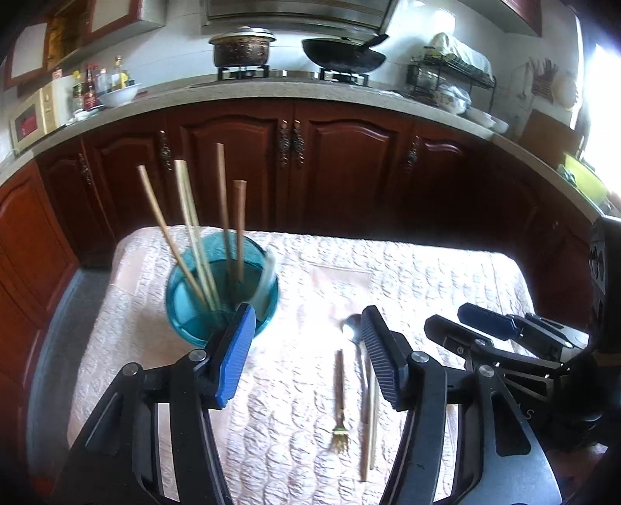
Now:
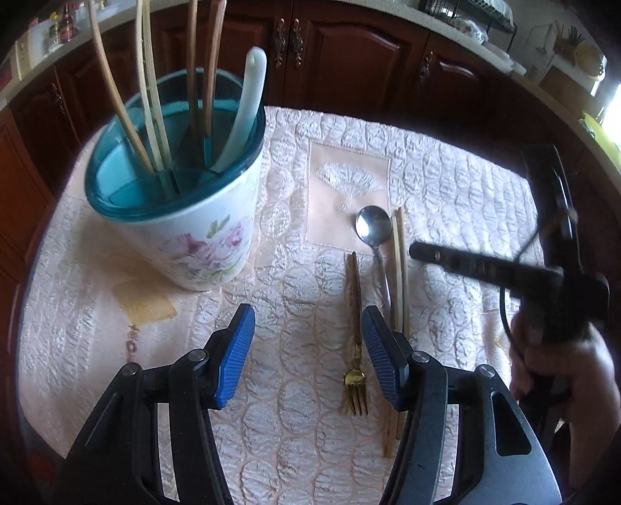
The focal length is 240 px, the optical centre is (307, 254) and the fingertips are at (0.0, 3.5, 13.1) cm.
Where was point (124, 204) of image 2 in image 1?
[193, 329]
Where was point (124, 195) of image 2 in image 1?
[192, 324]
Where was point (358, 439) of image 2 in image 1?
[343, 469]
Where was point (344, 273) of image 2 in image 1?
[334, 364]
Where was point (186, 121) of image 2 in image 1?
[224, 268]
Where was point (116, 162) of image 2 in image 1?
[181, 297]
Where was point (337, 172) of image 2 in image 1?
[330, 287]
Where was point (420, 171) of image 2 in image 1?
[395, 278]
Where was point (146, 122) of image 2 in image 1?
[198, 269]
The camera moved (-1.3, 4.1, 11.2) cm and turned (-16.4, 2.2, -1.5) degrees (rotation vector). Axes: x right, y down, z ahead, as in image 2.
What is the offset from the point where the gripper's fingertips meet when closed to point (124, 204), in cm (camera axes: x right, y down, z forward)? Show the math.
Match in image 1: (193, 329)
Lens distortion: too large to triangulate
Estimated depth ~ 11.7 cm
Right of the camera ~ -11.6 cm
Down from the camera ~ -3.1 cm
From the fingertips = (right, down, depth) - fingertips = (-11.6, -3.1, 11.7) - (0.0, 3.5, 13.1) = (-11.6, -6.6, -1.4) cm
Would closing now pinch that exact spot? no
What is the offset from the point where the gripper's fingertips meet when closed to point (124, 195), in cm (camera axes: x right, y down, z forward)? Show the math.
Match in image 1: (192, 324)
Lens distortion: too large to triangulate
Estimated depth ~ 11.5 cm
Right of the camera ~ -11.6 cm
Down from the camera ~ -3.7 cm
From the fingertips = (right, down, depth) - fingertips = (-11.6, -3.7, 11.5) - (0.0, 3.5, 13.1) = (-11.6, -7.2, -1.6) cm
Would closing now pinch that exact spot? no
